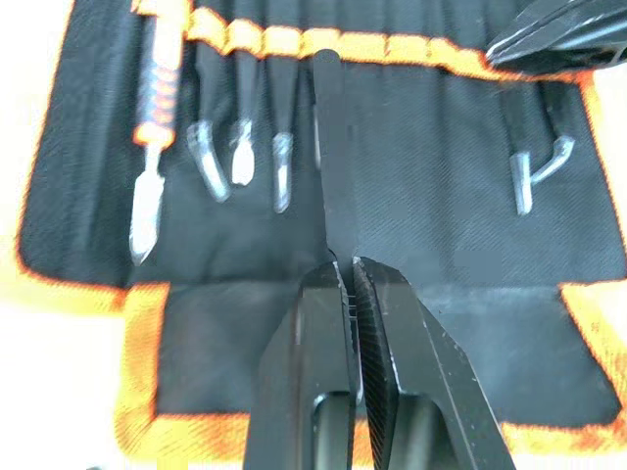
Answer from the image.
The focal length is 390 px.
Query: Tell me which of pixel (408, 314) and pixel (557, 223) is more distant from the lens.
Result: pixel (557, 223)
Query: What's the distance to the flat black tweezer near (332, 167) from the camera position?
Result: approx. 11.9 centimetres
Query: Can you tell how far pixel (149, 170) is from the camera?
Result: approx. 12.4 centimetres
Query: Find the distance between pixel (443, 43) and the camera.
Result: approx. 15.6 centimetres
